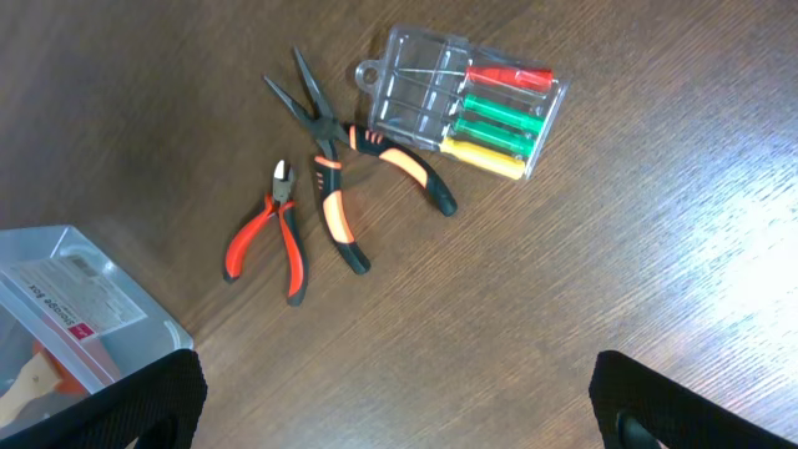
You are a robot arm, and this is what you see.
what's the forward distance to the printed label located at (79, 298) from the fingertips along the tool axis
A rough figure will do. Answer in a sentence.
Moving straight along its axis, the tool tip reaches the level of the printed label located at (79, 298) after 7 in.

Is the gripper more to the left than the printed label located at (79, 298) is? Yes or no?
No.

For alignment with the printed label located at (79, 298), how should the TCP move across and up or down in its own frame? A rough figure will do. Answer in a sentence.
The sideways and vertical offset from the gripper's axis to the printed label located at (79, 298) is 10 in left and 4 in down.

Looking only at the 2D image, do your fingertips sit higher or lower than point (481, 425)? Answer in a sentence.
The fingertips are higher in the 2D image.

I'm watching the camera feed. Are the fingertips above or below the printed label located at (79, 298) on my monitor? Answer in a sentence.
The fingertips appear below the printed label located at (79, 298) in the photo.

